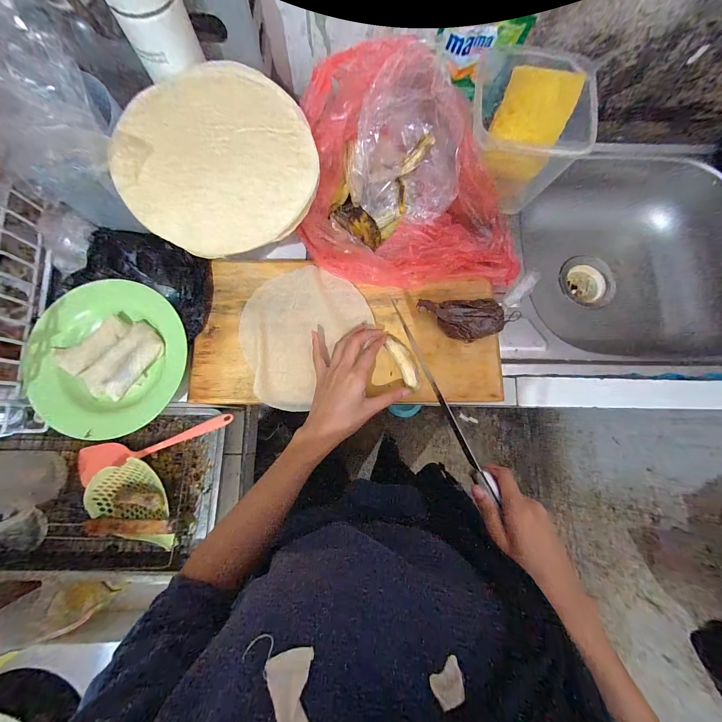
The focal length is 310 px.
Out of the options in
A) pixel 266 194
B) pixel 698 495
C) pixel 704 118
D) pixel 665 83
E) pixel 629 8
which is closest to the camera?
pixel 266 194

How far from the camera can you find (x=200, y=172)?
304 mm

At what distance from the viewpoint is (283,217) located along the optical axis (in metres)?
0.31

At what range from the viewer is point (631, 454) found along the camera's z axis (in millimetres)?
809

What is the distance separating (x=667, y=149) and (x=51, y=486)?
1309mm

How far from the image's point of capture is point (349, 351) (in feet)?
1.18

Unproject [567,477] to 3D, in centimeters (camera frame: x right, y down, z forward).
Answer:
(70.0, 39.5, 104.2)

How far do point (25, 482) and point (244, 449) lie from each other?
0.36m

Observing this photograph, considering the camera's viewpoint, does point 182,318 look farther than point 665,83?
No

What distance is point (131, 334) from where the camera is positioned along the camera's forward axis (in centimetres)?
39.1

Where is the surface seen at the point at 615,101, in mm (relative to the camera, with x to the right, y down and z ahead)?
(400, -407, 482)

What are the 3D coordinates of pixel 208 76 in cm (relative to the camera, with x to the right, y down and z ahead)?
(-16.1, -29.9, 32.3)

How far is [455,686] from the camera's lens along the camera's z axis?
0.519ft

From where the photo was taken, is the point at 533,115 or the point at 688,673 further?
the point at 688,673

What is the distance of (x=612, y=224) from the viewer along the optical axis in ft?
2.09

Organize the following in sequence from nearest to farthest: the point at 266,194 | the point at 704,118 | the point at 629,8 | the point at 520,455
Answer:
the point at 266,194
the point at 629,8
the point at 704,118
the point at 520,455

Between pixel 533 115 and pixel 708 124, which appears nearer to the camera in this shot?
pixel 533 115

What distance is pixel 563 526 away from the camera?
1078 millimetres

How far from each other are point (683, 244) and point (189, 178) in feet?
2.66

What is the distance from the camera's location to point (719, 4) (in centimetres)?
37.9

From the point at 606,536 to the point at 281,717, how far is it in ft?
3.64

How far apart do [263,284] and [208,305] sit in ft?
0.25

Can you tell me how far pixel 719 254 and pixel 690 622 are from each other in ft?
2.56
